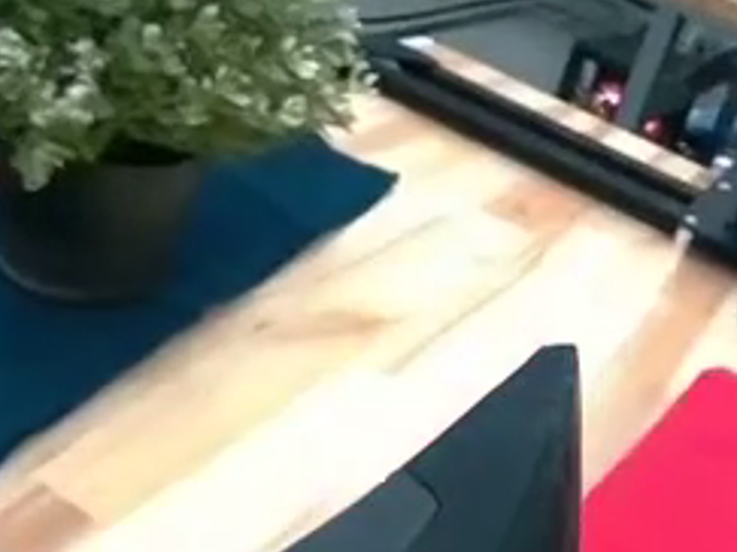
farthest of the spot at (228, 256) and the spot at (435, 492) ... The spot at (228, 256).
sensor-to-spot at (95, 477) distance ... 40 cm.
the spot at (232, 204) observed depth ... 57 cm.
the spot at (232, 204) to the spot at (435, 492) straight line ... 51 cm.
